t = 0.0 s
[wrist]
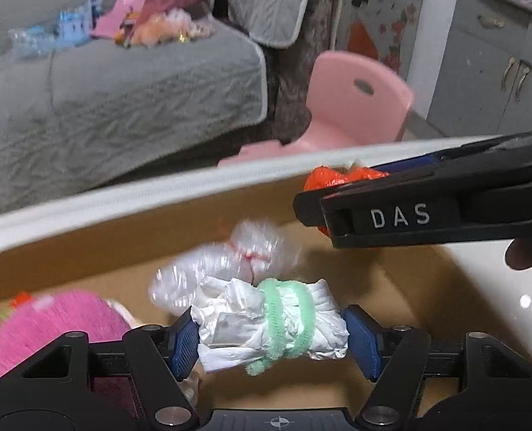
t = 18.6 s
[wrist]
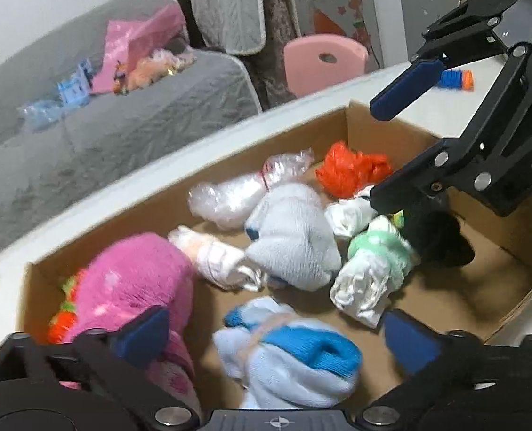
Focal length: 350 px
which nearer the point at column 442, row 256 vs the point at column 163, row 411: The point at column 163, row 411.
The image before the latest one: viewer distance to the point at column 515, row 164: 75 mm.
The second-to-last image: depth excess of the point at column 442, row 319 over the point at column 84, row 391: 125 mm.
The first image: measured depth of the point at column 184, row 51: 850 mm.
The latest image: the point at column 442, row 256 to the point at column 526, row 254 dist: 69 mm.
